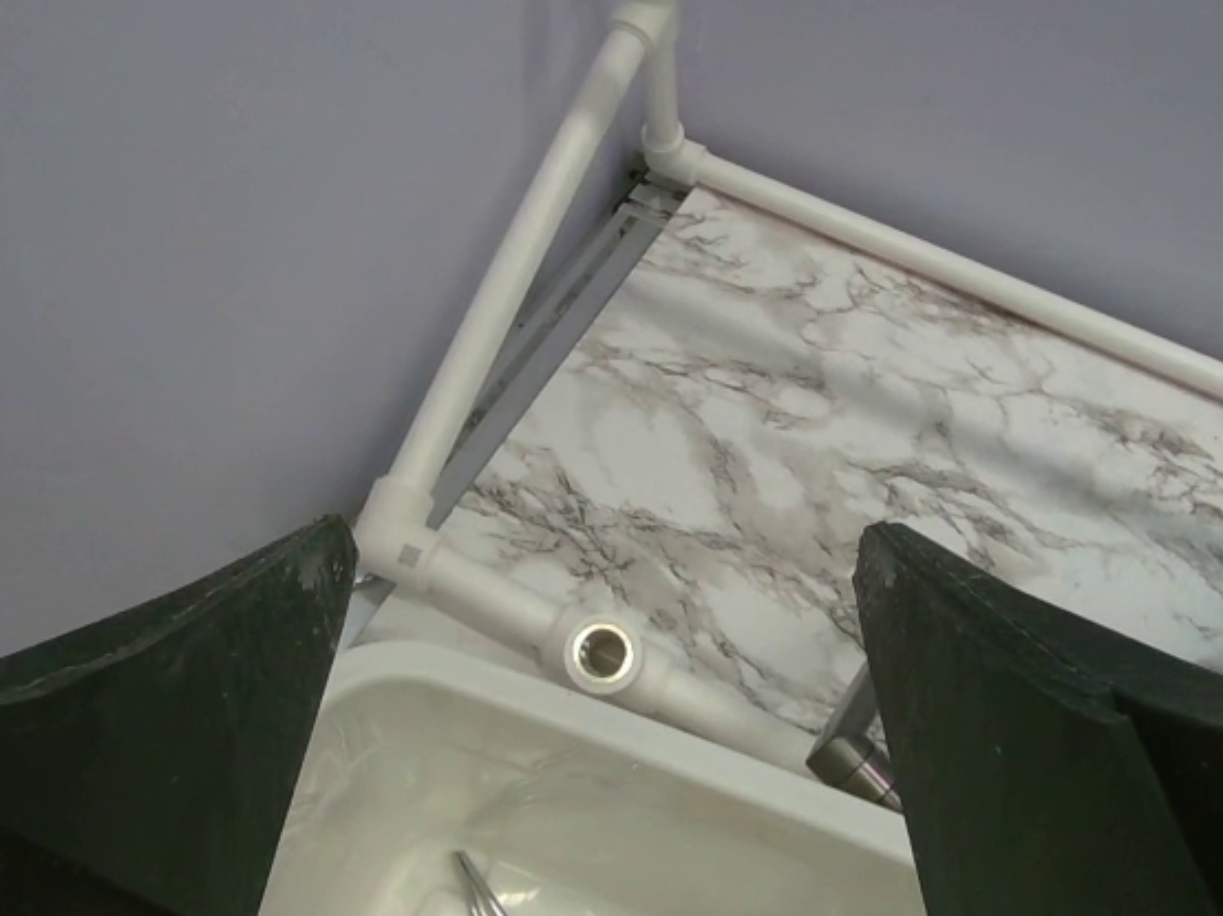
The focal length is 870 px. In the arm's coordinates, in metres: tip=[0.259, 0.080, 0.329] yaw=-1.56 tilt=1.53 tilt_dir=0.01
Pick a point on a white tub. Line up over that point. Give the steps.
White tub: at (625, 835)
Going straight down, the gripper lands at: (532, 887)
Offset right in the image ≈ 0.033 m
Offset up in the image ≈ 0.005 m
Image right, in the arm's axes = (cos(yaw), sin(yaw)) = (cos(-1.56), sin(-1.56)) = (0.011, -1.000)
Image up, in the arm's axes = (-sin(yaw), cos(yaw)) = (1.000, 0.011)
Move = offset right × image right + offset up × image up = 0.033 × (0.011, -1.000) + 0.005 × (1.000, 0.011) = (0.005, -0.033) m
Target = tip + move = (0.259, 0.080) + (0.005, -0.033) = (0.264, 0.047) m
Distance to move = √(0.005² + (-0.033)²) = 0.033 m
Lined up before the move (within 0.02 m)? 0.033 ≥ 0.02, so no
